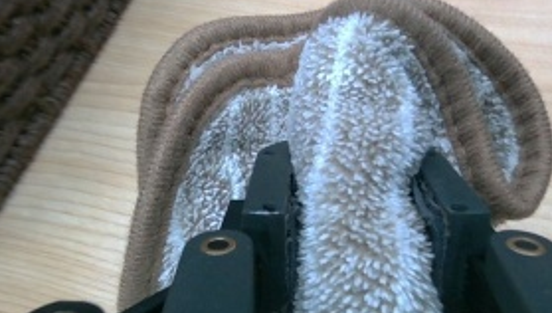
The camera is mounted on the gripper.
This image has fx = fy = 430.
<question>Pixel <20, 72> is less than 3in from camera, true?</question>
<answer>no</answer>
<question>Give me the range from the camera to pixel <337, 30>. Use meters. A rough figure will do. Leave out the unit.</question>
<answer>0.09</answer>
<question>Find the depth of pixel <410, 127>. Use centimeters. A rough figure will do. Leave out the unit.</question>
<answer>9</answer>
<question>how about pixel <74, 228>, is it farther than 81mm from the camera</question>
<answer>yes</answer>
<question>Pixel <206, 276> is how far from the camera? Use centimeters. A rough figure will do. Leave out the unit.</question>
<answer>6</answer>
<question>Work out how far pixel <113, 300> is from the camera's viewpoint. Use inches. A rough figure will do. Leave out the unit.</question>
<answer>6</answer>
